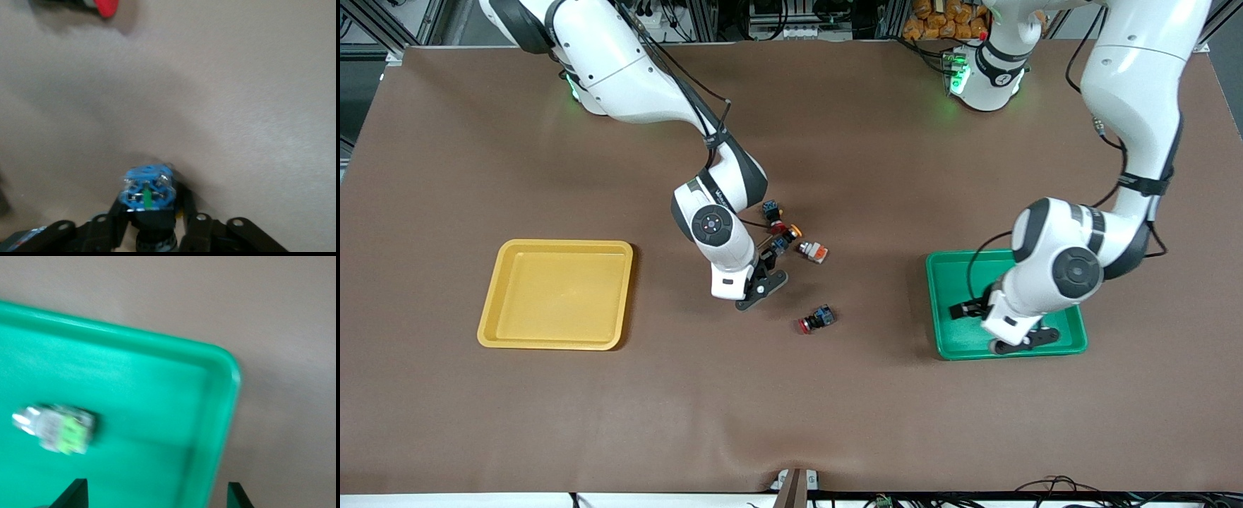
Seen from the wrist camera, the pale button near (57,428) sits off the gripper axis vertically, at four centimetres up.
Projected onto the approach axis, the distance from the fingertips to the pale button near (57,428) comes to five centimetres.
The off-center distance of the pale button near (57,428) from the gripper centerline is nine centimetres to the left.
